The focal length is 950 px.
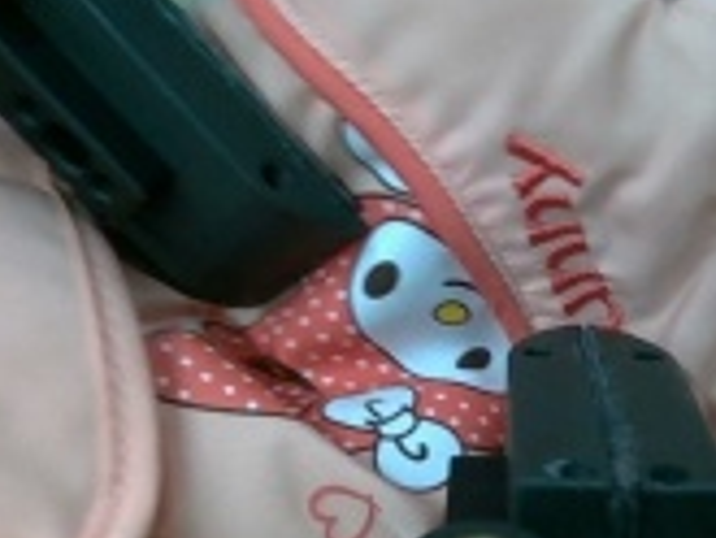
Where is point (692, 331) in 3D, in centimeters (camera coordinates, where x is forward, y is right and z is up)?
(9.6, 3.5, -0.7)

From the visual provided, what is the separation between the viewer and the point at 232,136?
0.115 m

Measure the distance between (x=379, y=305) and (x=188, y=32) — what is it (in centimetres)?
4.0

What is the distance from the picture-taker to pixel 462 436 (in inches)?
4.11

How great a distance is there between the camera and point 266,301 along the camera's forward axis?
126 mm

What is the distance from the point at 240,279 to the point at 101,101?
0.083 ft

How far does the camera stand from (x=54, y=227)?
0.128 m

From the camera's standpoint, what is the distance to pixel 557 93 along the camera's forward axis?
0.117 meters

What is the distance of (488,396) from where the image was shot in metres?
0.106

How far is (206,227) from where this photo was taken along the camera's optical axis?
11.9 centimetres

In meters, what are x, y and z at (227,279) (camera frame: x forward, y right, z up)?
(0.116, -0.015, -0.002)

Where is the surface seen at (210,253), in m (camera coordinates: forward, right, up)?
(0.121, -0.018, 0.002)

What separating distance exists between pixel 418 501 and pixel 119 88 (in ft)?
0.190

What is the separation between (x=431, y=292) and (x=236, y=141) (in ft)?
0.099

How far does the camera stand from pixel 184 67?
0.377 ft

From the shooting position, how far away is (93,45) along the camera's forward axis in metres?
0.112
